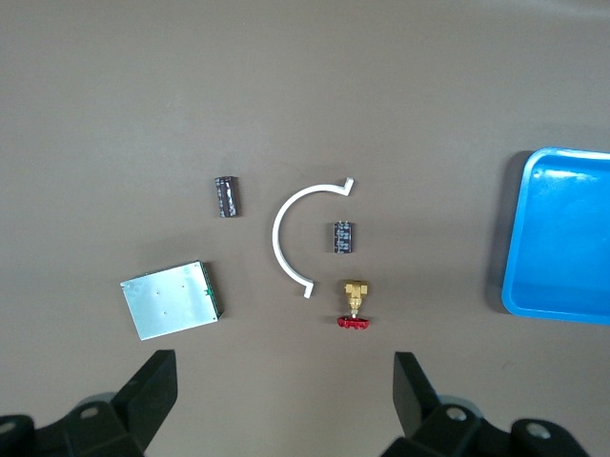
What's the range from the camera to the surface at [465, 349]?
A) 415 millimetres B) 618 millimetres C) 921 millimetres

B)

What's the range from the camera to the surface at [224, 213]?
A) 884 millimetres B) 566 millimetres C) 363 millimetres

B)

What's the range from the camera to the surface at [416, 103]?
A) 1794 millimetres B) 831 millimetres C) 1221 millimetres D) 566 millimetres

D)

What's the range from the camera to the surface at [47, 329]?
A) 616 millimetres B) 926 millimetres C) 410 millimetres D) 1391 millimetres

A)

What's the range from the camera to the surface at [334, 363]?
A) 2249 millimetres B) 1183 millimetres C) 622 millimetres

C)

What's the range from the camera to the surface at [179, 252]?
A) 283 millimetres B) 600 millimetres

B)

